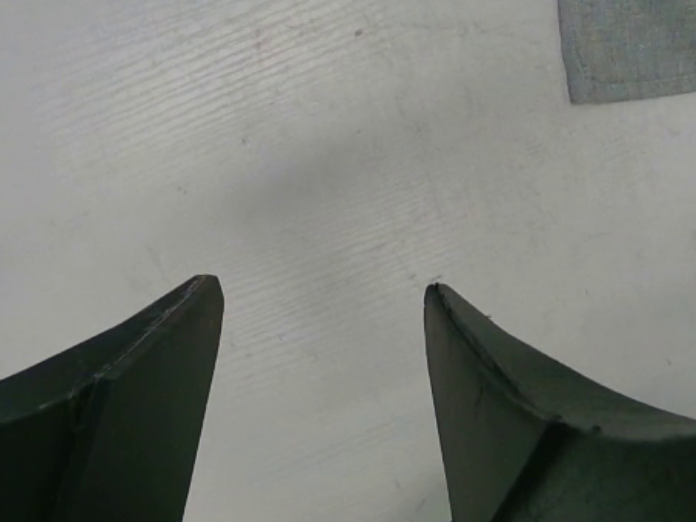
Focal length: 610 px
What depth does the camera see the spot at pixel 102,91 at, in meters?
0.273 meters
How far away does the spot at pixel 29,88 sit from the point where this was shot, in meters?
0.269 meters
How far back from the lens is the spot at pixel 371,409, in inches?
12.9 inches
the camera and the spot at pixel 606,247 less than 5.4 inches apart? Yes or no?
no
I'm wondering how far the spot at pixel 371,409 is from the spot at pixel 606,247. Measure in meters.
0.151 meters
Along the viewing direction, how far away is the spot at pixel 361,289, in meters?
0.310 meters
